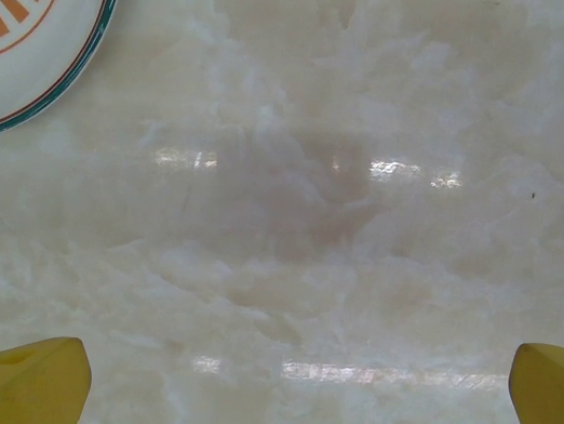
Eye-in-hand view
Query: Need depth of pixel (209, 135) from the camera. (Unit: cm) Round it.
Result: Relative to the camera, pixel (209, 135) sits at a depth of 23 cm.
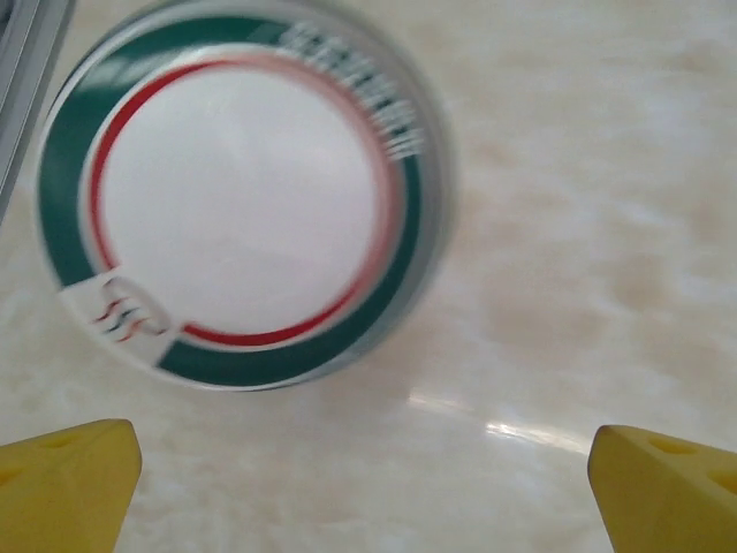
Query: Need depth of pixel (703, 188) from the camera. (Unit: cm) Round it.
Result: Relative to the camera, pixel (703, 188) sits at a depth of 27 cm.
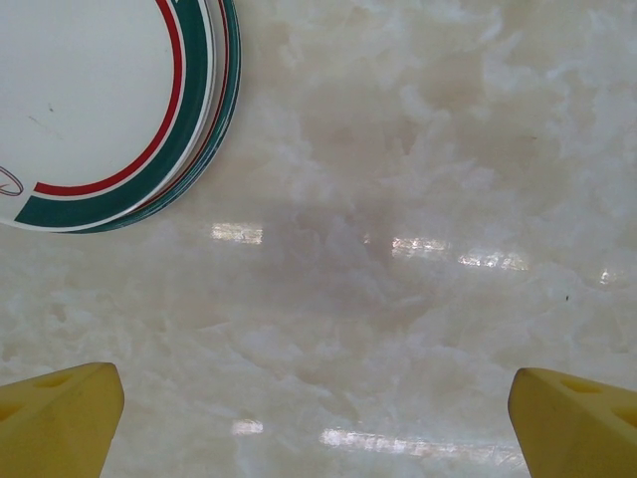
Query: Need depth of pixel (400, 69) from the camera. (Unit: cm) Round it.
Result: Relative to the camera, pixel (400, 69) sits at a depth of 23 cm.
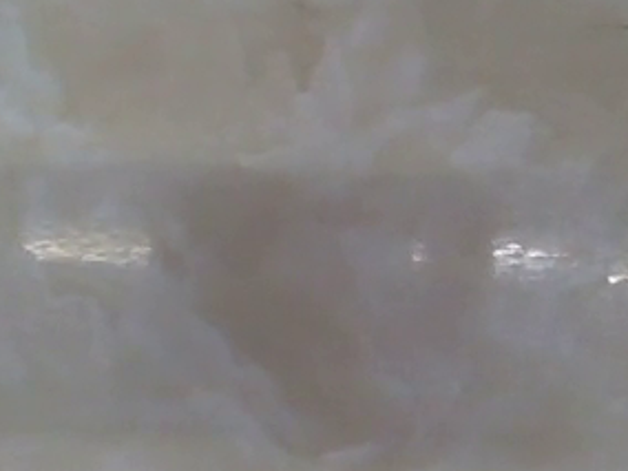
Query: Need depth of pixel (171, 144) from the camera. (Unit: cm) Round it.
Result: Relative to the camera, pixel (171, 144) sits at a depth of 21 cm.
